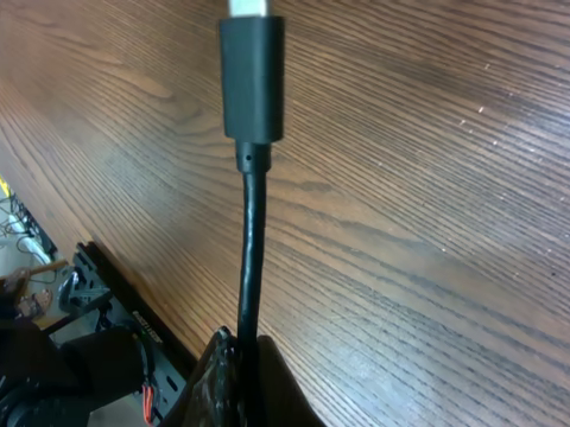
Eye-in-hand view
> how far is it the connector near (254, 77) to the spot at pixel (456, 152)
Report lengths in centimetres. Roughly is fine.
18 cm
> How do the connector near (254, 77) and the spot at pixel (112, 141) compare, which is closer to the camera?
The connector near (254, 77)
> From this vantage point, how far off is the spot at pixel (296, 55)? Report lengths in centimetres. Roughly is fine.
28 cm
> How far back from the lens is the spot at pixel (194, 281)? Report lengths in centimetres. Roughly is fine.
35 cm
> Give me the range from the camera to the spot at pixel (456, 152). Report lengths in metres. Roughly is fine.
0.23 m
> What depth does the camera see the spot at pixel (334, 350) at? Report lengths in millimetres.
274 mm
